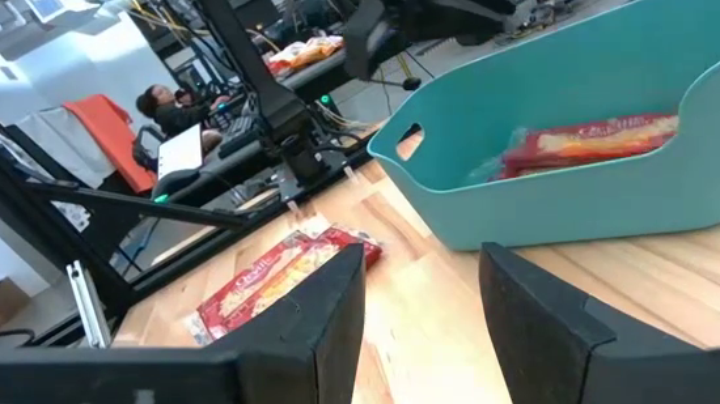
Measured from the fingertips in the gripper frame, the basket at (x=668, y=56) lies 23 cm right, 3 cm up and 27 cm forward.
